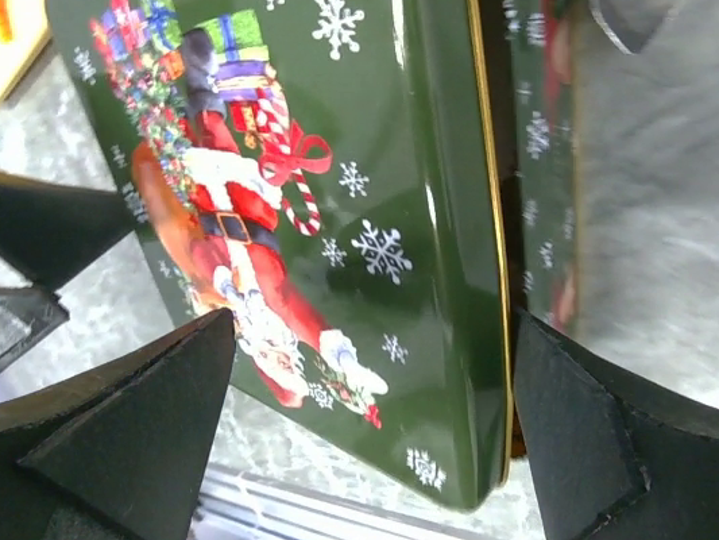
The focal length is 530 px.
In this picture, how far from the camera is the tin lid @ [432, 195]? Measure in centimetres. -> 11.1
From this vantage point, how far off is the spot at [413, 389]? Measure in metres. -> 0.144
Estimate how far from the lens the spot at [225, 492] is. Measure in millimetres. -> 505
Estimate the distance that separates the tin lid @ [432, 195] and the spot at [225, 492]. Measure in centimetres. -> 47.4
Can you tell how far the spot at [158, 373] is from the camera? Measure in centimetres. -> 10.6
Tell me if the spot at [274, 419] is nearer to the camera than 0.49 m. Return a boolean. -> True
